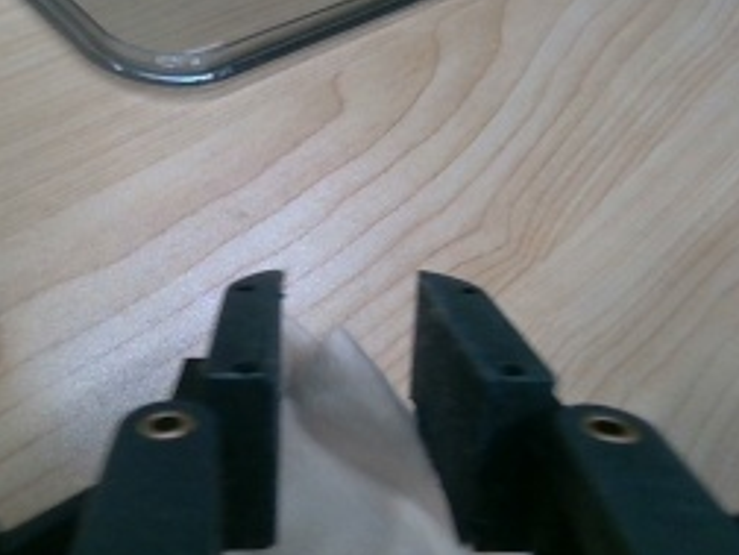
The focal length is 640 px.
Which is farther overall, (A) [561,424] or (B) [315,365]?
(B) [315,365]

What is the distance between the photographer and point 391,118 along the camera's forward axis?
0.199m

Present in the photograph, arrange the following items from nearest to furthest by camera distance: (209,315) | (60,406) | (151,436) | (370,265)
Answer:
1. (151,436)
2. (60,406)
3. (209,315)
4. (370,265)

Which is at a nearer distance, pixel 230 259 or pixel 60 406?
pixel 60 406

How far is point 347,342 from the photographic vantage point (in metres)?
0.135

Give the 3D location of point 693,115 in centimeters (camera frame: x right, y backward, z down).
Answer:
(11.7, -25.1, -5.9)

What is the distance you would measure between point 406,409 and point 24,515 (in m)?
0.072

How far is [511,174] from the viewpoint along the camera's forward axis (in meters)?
0.200

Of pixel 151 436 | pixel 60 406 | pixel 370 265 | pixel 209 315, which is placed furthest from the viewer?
pixel 370 265

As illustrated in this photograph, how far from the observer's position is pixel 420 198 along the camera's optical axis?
0.182 m

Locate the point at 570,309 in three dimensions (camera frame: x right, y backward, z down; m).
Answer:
(0.052, -0.174, 0.009)

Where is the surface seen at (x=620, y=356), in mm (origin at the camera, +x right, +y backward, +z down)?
(63, -170, 20)

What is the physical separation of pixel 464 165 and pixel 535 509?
0.436 ft

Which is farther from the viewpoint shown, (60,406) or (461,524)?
(60,406)

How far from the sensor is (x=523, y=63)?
0.238 m

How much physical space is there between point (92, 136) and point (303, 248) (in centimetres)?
6.3

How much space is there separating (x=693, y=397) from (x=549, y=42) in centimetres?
14.5

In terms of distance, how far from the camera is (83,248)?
140mm

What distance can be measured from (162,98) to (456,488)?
137mm

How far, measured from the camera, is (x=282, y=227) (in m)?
0.161

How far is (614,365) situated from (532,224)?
46 millimetres

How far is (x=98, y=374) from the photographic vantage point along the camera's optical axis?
124mm

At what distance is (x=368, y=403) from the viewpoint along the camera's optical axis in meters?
0.120
